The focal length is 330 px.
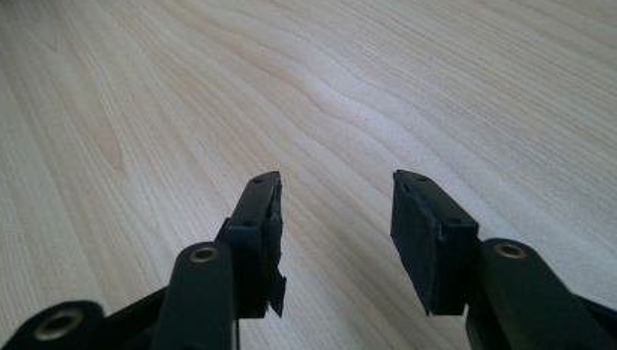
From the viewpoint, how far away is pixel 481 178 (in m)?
0.146

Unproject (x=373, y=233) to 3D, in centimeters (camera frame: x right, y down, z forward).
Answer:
(2.9, 2.6, 14.6)

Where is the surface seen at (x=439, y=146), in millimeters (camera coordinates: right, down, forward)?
(63, -14, 156)

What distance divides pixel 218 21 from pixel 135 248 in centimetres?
15.6

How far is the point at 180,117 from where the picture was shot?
0.644 ft

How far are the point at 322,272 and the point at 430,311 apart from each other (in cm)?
7.3

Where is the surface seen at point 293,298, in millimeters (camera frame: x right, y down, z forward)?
(-6, 54, 142)

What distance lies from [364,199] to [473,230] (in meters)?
0.085

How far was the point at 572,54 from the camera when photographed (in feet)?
0.524

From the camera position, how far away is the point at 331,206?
0.155 metres

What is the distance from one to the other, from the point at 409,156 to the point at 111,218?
0.161m

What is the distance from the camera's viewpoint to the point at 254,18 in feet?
0.712

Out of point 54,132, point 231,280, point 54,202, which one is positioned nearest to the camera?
point 231,280

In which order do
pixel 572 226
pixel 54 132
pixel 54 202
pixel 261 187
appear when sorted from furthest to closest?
pixel 54 132 → pixel 54 202 → pixel 572 226 → pixel 261 187

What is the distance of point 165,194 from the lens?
0.177 m

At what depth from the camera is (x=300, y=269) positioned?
0.480 feet

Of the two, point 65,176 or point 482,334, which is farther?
point 65,176

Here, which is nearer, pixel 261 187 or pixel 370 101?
pixel 261 187

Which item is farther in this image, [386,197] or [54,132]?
[54,132]

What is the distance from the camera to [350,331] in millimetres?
132

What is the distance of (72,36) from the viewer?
0.830ft

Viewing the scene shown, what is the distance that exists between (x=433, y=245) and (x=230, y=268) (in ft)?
0.143

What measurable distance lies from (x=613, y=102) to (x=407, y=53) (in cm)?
9.6
